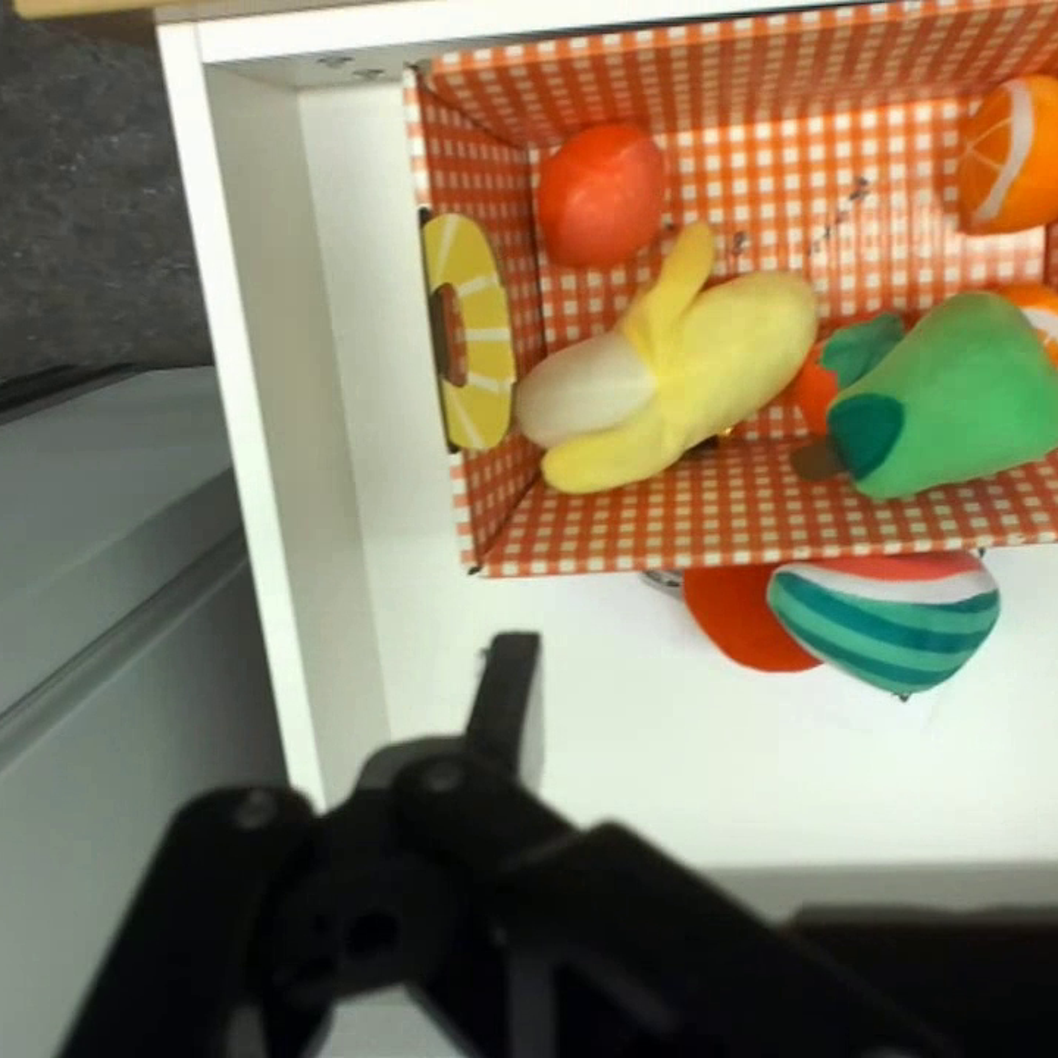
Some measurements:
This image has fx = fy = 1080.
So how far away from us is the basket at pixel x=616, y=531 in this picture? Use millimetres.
403 mm
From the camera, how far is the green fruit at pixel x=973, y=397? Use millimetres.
364 mm
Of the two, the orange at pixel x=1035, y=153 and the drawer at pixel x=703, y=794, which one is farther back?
the drawer
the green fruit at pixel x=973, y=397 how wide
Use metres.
0.077 m
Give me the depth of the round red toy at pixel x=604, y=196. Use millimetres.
408 mm
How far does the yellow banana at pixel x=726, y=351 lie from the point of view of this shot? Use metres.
0.409 m
